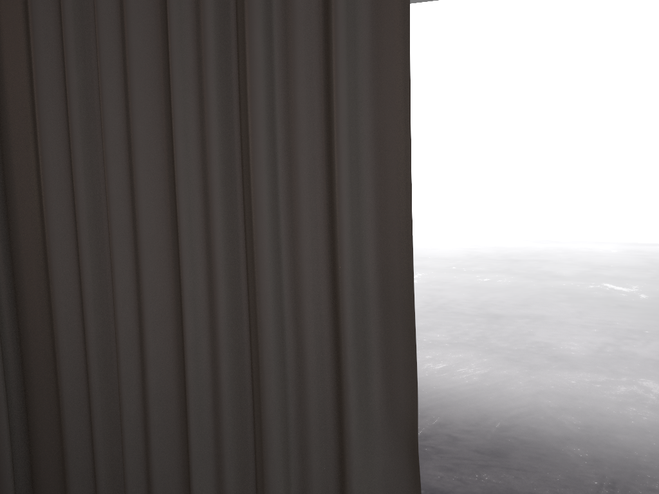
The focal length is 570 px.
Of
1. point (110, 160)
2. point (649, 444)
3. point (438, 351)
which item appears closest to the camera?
point (110, 160)

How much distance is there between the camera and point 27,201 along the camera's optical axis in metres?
0.86

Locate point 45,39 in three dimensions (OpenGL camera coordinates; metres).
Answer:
(-0.40, 0.25, -0.80)

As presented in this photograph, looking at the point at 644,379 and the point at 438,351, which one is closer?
the point at 644,379

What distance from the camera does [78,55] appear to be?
2.59ft

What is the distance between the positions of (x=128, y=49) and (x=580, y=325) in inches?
132

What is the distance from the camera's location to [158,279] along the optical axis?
2.53ft

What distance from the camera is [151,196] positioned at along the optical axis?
760mm

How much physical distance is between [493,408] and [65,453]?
1873 mm

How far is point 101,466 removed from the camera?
845 millimetres

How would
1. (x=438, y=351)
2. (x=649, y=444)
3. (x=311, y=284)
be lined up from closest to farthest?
(x=311, y=284), (x=649, y=444), (x=438, y=351)

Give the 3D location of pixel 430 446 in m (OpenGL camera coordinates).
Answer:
(0.36, -0.81, -2.04)

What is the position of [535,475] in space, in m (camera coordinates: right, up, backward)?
(0.67, -0.83, -1.85)

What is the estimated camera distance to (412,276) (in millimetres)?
617

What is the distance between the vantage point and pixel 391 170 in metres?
0.63

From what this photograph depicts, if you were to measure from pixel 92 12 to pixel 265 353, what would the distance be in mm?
525

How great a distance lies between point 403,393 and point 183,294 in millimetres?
308

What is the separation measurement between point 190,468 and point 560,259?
549 centimetres

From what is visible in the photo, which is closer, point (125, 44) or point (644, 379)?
point (125, 44)

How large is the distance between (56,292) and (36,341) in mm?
109

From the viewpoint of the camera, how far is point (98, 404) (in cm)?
83

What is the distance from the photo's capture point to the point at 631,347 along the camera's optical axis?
3054 mm

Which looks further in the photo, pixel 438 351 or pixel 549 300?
pixel 549 300
